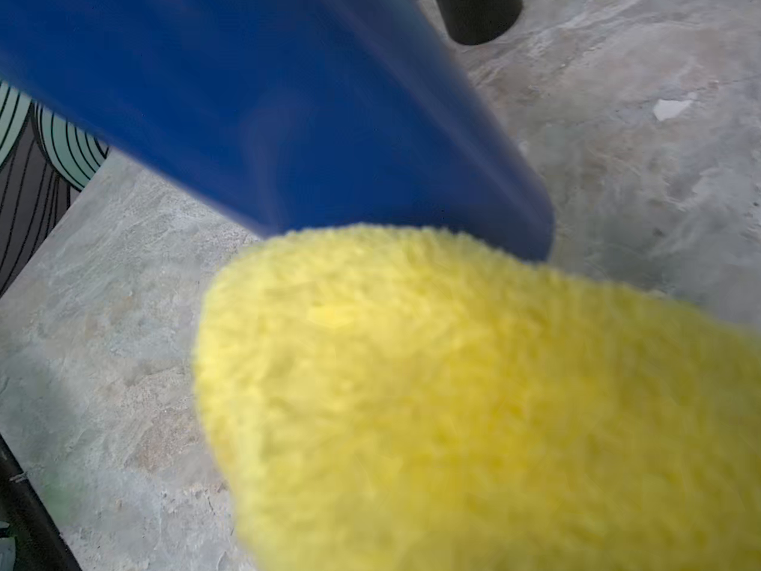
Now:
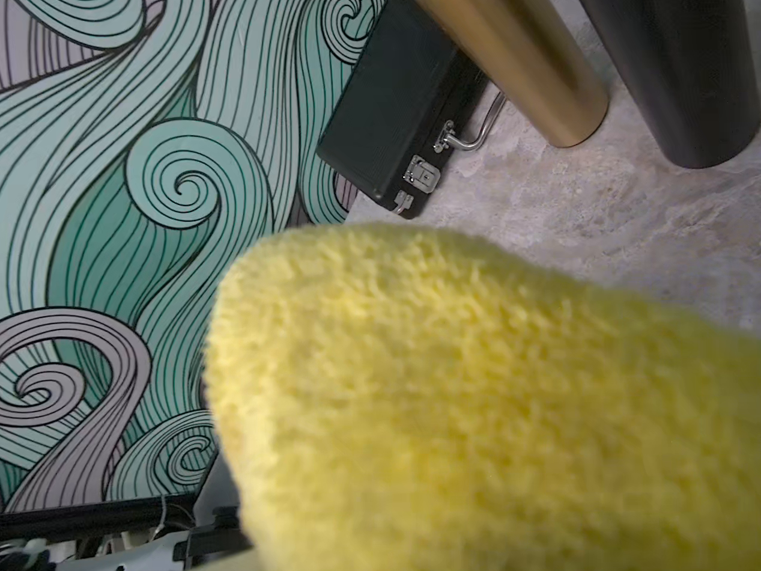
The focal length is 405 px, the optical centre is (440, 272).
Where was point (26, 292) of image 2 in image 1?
out of view
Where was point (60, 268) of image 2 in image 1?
out of view
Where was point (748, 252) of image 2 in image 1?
[521, 95]
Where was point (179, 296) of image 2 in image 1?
out of view
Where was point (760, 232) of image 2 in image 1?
[529, 79]
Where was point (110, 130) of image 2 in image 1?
out of view
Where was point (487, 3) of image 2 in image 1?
out of view
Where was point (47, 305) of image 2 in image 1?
out of view
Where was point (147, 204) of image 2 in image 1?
out of view
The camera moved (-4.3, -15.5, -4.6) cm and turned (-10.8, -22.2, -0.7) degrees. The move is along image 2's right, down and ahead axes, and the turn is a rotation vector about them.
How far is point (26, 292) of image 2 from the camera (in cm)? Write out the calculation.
Same point in image 1: out of view, so can't triangulate
Depth by eye ≈ 46.5 cm
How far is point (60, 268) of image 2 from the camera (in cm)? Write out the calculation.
Same point in image 1: out of view, so can't triangulate
Depth by eye ≈ 47.5 cm
